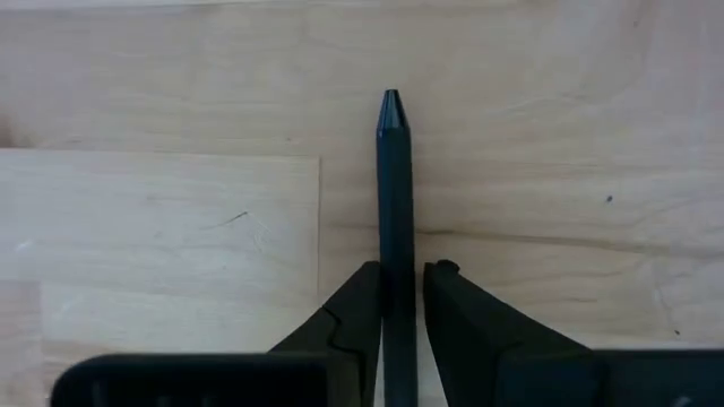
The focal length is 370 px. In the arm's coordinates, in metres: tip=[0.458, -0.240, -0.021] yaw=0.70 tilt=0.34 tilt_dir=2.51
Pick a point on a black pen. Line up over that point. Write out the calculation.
Black pen: pixel (395, 215)
Spot straight below the gripper: (398, 271)
Gap right in the image ≈ -0.001 m
Gap up in the image ≈ 0.018 m
Image right, in the arm's axes = (cos(yaw), sin(yaw)) = (cos(0.70), sin(0.70)) = (0.765, 0.644)
Image up, in the arm's axes = (-sin(yaw), cos(yaw)) = (-0.644, 0.765)
Move = gap right × image right + gap up × image up = -0.001 × (0.765, 0.644) + 0.018 × (-0.644, 0.765) = (-0.012, 0.013) m
Goal = tip + move = (0.458, -0.240) + (-0.012, 0.013) = (0.446, -0.227) m
Length of the move = √((-0.012)² + 0.013²) = 0.018 m
Already lined up (within 0.02 m)? 0.018 < 0.02, so yes
